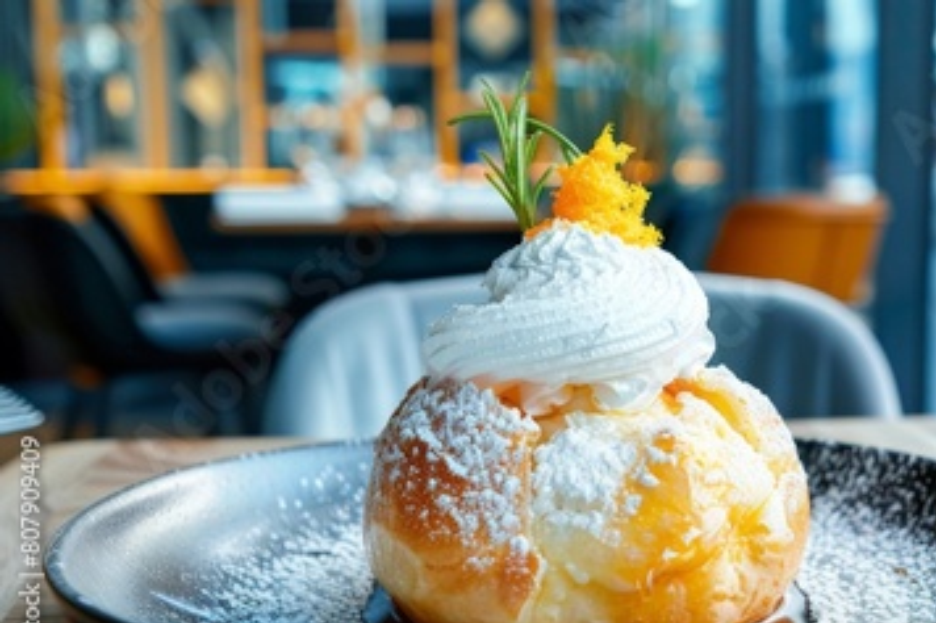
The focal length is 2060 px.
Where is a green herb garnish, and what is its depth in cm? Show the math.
Pixel: (516, 151)
Opposite edges: (485, 80), (532, 224)
Apparent span = √((532 - 485)² + (224 - 80)²) = 151 px
True span ≈ 3.6 cm
Distance from the camera = focal length × true span / apparent span = 2060 × 3.6 / 151 = 49.1 cm
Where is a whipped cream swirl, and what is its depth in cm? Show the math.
Pixel: (577, 324)
Opposite edges: (424, 340), (705, 311)
Apparent span = √((705 - 424)² + (340 - 311)²) = 282 px
True span ≈ 6.5 cm
Distance from the camera = focal length × true span / apparent span = 2060 × 6.5 / 282 = 47.5 cm
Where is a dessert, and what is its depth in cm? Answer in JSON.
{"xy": [582, 445], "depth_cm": 45.3}
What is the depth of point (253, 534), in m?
0.521
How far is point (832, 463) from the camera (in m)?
0.577
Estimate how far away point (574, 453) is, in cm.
45.0
